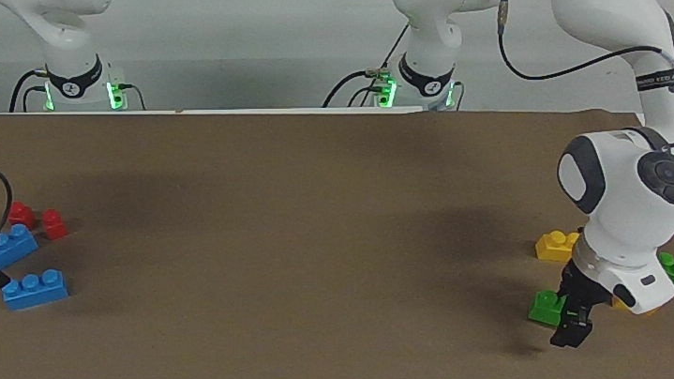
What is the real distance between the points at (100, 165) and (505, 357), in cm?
81.8
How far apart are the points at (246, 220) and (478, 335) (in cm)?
44.9
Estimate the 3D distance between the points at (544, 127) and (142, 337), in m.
0.94
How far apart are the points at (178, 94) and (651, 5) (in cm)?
151.2
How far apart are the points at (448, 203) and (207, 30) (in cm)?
105.0
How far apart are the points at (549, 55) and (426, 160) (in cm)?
109.7
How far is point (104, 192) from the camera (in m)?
1.11
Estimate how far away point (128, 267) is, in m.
1.01
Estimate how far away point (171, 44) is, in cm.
185.0
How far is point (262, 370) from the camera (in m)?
0.91
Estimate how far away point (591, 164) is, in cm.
74.3
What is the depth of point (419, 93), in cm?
134.1
